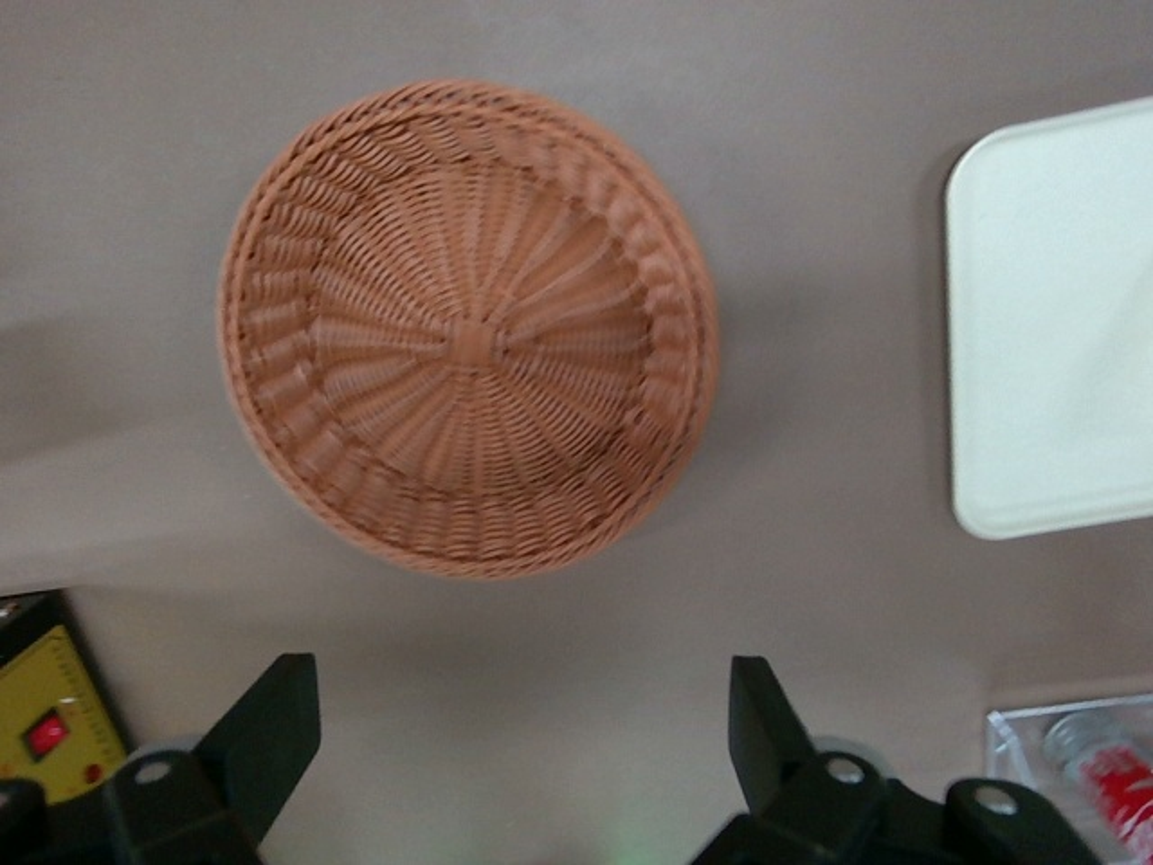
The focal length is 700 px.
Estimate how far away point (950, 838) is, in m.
0.095
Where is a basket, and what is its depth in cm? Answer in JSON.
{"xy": [467, 323], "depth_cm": 44.3}
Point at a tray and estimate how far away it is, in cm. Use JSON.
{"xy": [1044, 323], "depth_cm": 44.1}
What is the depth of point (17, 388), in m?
0.482
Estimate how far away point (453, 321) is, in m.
0.443
